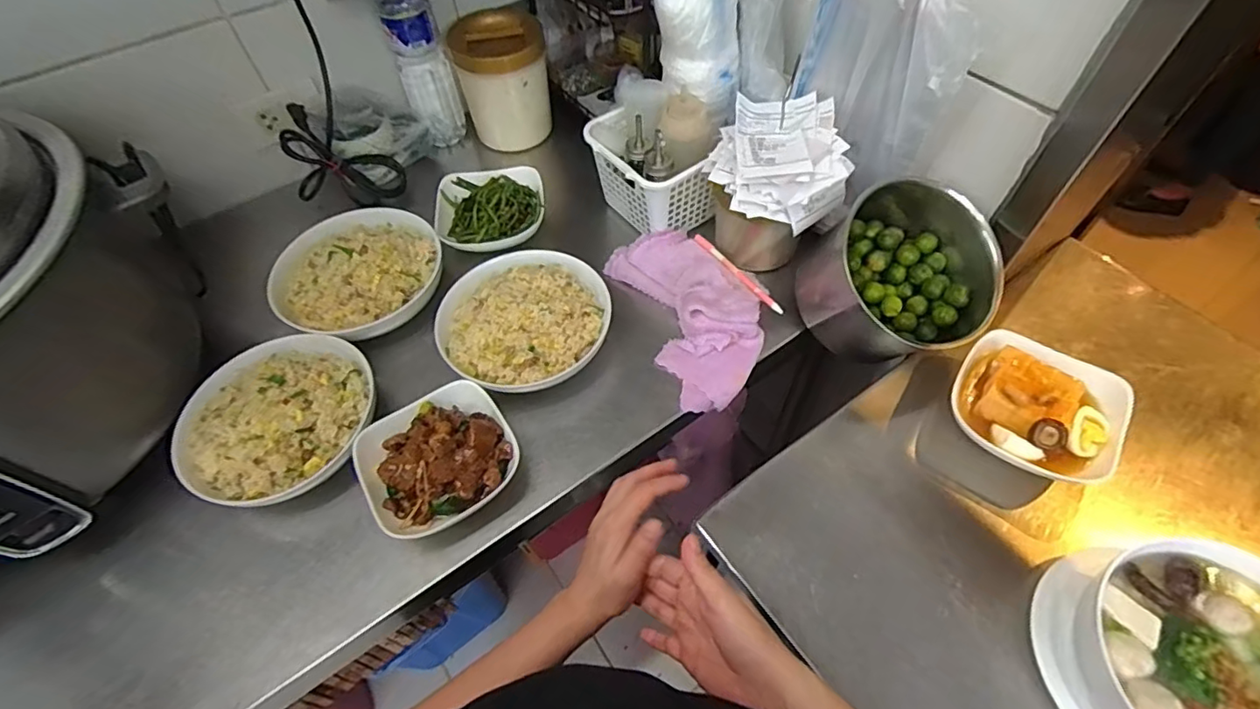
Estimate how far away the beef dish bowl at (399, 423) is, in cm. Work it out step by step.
Edge pixels: (365, 500), (507, 423)
Actual span ≈ 16.6 cm
Span in pixels = √((507 - 365)² + (500 - 423)²) = 162 px
Focal length ≈ 570 px
Distance = focal length × actual span / span in pixels = 570 × 16.6 / 162 = 58.4 cm
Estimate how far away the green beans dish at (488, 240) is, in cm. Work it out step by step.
Edge pixels: (434, 209), (545, 209)
Actual span ≈ 15.6 cm
Span in pixels = 545 - 434 = 111 px
Distance = focal length × actual span / span in pixels = 570 × 15.6 / 111 = 80.1 cm
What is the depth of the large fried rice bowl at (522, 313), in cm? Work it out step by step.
Edge pixels: (434, 320), (611, 320)
Actual span ≈ 21.1 cm
Span in pixels = 611 - 434 = 177 px
Distance = focal length × actual span / span in pixels = 570 × 21.1 / 177 = 67.9 cm
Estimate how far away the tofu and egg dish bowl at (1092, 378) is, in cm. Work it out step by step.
Edge pixels: (954, 377), (1124, 446)
Actual span ≈ 18.7 cm
Span in pixels = √((1124 - 954)² + (446 - 377)²) = 183 px
Distance = focal length × actual span / span in pixels = 570 × 18.7 / 183 = 58.2 cm
